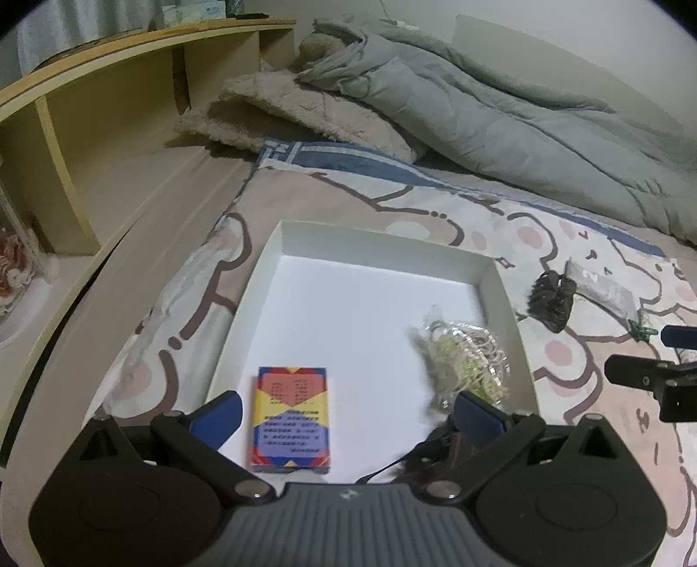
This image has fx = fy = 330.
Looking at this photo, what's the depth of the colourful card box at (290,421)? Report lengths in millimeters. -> Somewhere near 246 millimeters.
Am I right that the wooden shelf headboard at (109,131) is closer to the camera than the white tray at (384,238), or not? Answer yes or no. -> No.
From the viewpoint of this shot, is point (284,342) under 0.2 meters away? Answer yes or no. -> No.
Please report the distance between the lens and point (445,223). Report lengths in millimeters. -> It's 482 millimeters away.
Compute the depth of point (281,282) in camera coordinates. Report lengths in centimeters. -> Point (281,282) sits about 37.2 centimeters away.
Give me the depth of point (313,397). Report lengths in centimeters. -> The depth is 26.2 centimeters.
